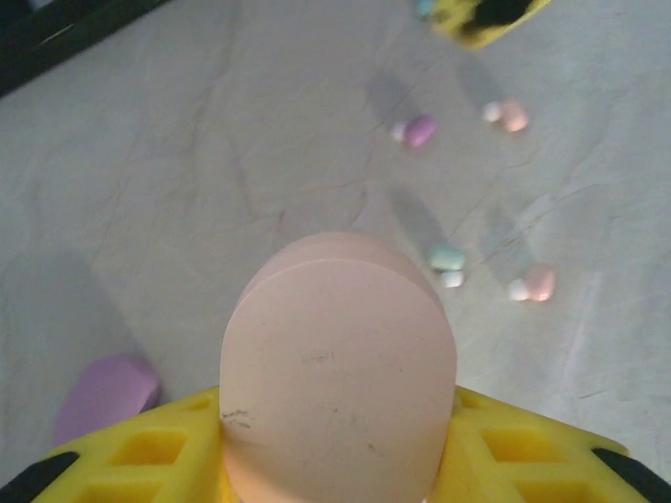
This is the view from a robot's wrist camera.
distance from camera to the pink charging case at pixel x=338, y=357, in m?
0.066 meters
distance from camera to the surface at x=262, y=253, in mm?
257 millimeters
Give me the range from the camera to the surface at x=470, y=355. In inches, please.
9.2 inches
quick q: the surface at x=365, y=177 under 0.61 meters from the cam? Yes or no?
Yes
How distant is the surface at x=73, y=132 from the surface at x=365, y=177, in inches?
8.3 inches
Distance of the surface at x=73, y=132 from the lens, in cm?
29.0 centimeters
